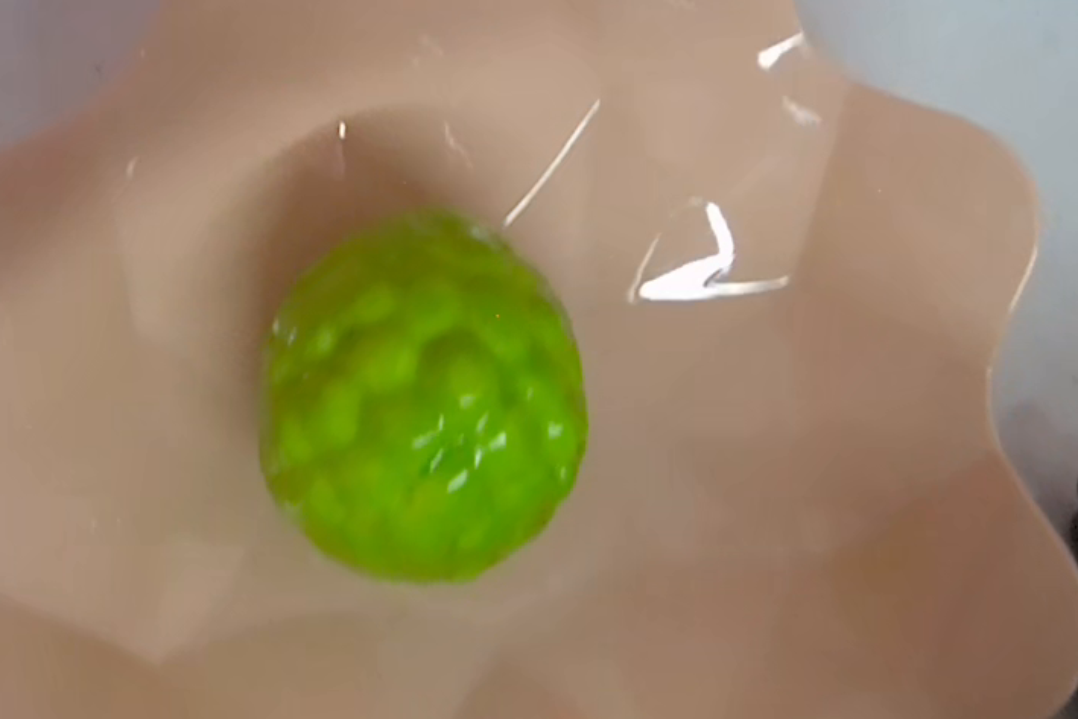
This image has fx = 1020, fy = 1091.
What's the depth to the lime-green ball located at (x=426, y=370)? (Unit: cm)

19.5 cm.

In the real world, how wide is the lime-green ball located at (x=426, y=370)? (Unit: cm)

6.4 cm.

